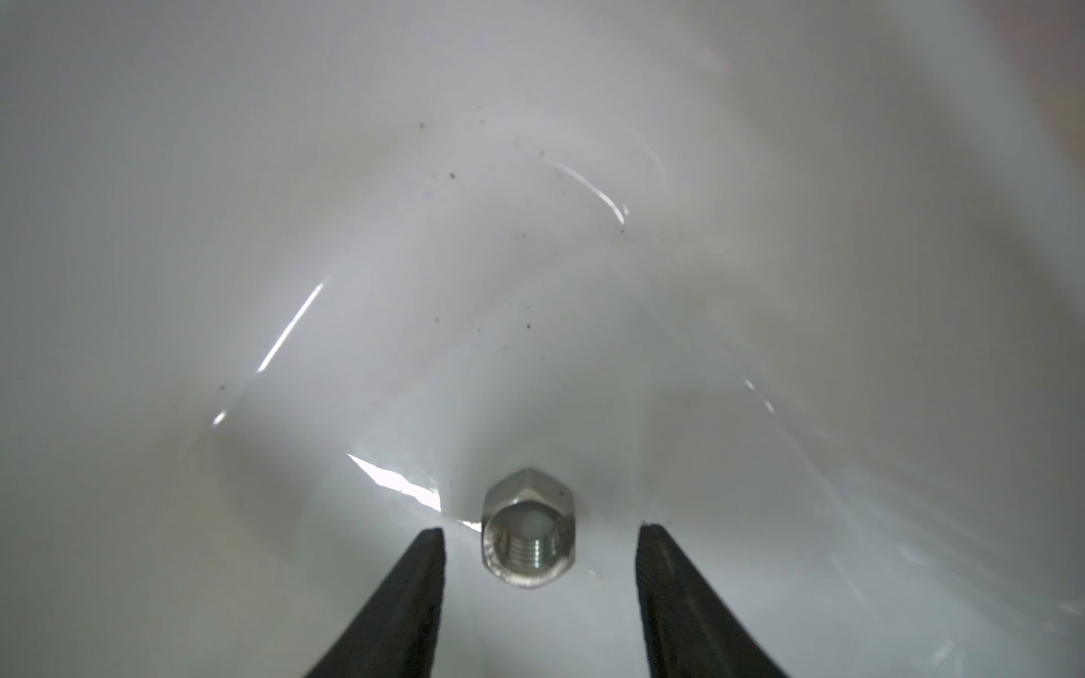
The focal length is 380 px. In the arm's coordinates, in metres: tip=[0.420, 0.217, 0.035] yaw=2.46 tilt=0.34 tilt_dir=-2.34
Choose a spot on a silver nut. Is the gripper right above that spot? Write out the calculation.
Silver nut: pixel (529, 518)
Spot straight below the gripper: (538, 540)
Error right in the image: about -0.003 m
Error up in the image: about 0.004 m
Image right, in the arm's axes = (cos(yaw), sin(yaw)) = (cos(2.46), sin(2.46)) = (-0.777, 0.630)
Image up, in the arm's axes = (-sin(yaw), cos(yaw)) = (-0.630, -0.777)
Move = error right * image right + error up * image up = -0.003 * (-0.777, 0.630) + 0.004 * (-0.630, -0.777) = (0.000, -0.005) m
Goal = tip + move = (0.420, 0.217) + (0.000, -0.005) = (0.420, 0.212) m
Length of the move = sqrt(0.000^2 + (-0.005)^2) = 0.005 m
Lined up (within 0.02 m)? 0.005 < 0.02, so yes
